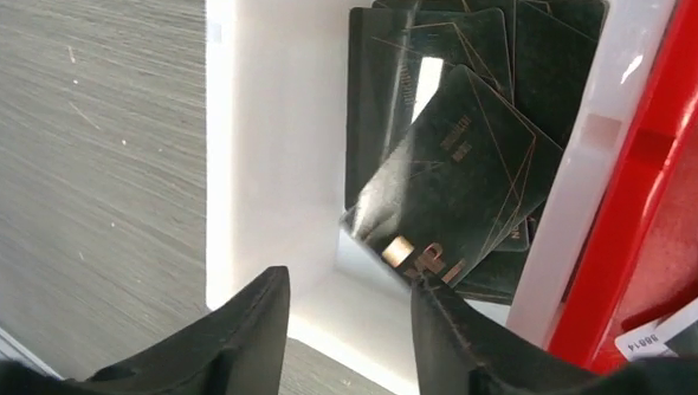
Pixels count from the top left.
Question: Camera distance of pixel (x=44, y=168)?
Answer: about 40.7 centimeters

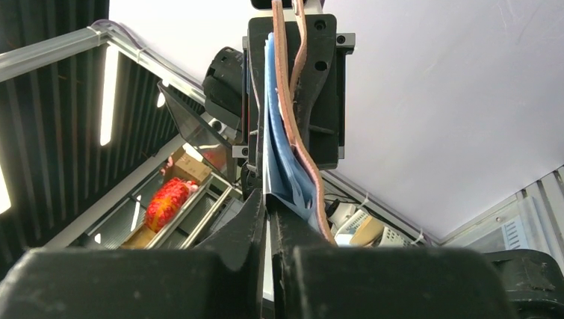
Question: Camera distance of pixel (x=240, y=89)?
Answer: about 29.8 centimeters

